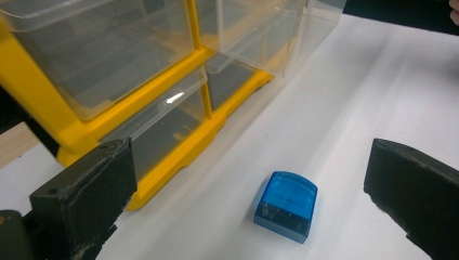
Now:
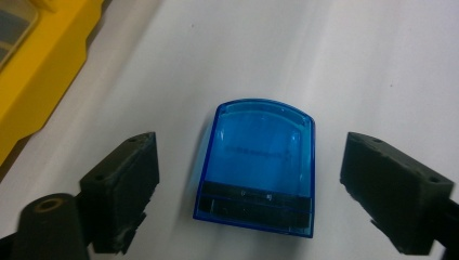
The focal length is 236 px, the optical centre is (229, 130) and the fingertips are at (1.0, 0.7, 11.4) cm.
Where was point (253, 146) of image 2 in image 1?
[286, 193]
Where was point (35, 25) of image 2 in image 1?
[202, 123]
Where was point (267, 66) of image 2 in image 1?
[300, 160]
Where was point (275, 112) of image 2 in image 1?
[301, 182]
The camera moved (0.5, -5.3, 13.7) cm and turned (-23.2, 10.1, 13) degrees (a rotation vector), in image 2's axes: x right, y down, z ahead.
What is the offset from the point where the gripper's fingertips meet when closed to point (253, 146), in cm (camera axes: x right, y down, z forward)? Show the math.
In image 1: (286, 193)
Lens distortion: small
Corrected for the turn = (286, 193) rotated by (23.2, -10.1, -13) degrees = (244, 87)
Disparity in y = 87 − 146 = -59 px
Pixels from centre = 87 − 130 = -43 px
Depth = (focal length × move down − pixels from centre × move ahead) ÷ disparity = (236 × (-5.3) − (-43) × 13.7) ÷ (-59) = (-1250.8 − (-589.1)) ÷ (-59) = -661.7 ÷ (-59) = 11.2 cm
Right of the camera = (x − centre x) × depth ÷ focal length = (253 − 229) × 11.2 ÷ 236 = 1.1 cm
Down from the camera = (y − centre y) × depth ÷ focal length = (146 − 130) × 11.2 ÷ 236 = 0.8 cm
Offset = (right, down, depth) − fingertips = (1.1, 0.8, 11.2) − (1.0, 0.7, 11.4) = (0.1, 0.1, -0.2) cm
Between the fingers? yes
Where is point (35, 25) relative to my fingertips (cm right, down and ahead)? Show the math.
In image 1: (202, 123)
Lens distortion: small
Corrected for the turn = (202, 123) rotated by (23.2, -10.1, -13) degrees = (140, 32)
Disparity in x = 140 − 35 = 105 px
Pixels from centre = 140 − 229 = -89 px
Depth = (focal length × move right − pixels from centre × move ahead) ÷ disparity = (236 × 0.5 − (-89) × 13.7) ÷ 105 = (118 − (-1219.3)) ÷ 105 = 1337.3 ÷ 105 = 12.7 cm
Right of the camera ≈ -10.6 cm
Down from the camera ≈ -5.7 cm
Offset = (right, down, depth) − fingertips = (-10.6, -5.7, 12.7) − (1.0, 0.7, 11.4) = (-11.6, -6.4, 1.3) cm
Between the fingers? no
